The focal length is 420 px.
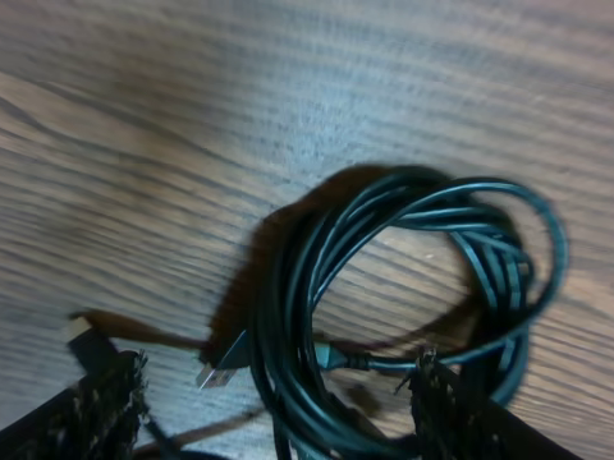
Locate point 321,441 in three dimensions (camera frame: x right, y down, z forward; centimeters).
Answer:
(0.4, 6.4, 12.6)

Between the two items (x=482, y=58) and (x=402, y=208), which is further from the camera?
(x=482, y=58)

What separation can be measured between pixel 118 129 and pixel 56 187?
2.8cm

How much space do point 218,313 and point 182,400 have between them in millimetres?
38

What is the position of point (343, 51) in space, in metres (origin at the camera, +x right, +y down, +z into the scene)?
(0.012, -0.061, 0.143)

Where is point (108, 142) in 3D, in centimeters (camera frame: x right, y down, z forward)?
(-6.6, -2.9, 13.3)

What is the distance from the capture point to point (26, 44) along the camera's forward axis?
0.402ft

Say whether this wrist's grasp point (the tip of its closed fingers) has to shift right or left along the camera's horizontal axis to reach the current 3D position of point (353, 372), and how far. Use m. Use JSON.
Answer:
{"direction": "right", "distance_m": 0.025}

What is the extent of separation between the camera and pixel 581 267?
0.593ft

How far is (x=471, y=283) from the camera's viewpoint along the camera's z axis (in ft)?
0.56

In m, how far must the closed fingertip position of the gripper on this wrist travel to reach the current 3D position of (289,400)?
0.03

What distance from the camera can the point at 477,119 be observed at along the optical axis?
0.16 metres

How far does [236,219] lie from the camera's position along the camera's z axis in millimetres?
147

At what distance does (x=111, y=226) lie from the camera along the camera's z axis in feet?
0.45

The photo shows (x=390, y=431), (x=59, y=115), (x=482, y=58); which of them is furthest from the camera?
(x=390, y=431)

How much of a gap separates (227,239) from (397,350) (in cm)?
8.3

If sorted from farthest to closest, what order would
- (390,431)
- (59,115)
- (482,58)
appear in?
1. (390,431)
2. (482,58)
3. (59,115)

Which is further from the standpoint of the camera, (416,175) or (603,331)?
(603,331)

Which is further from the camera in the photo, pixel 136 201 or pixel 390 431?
pixel 390 431

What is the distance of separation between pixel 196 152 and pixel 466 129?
3.90 inches

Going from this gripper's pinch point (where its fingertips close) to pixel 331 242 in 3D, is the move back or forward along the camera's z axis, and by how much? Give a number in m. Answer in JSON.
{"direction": "forward", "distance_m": 0.035}

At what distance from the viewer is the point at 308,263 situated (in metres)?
0.13

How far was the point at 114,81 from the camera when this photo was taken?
0.13 metres

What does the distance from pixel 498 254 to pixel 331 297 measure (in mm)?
62

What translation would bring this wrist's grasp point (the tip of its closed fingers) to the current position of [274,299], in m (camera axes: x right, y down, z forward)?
(-0.004, -0.012, 0.033)

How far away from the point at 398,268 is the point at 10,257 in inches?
5.45

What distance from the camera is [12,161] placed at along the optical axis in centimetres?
12.8
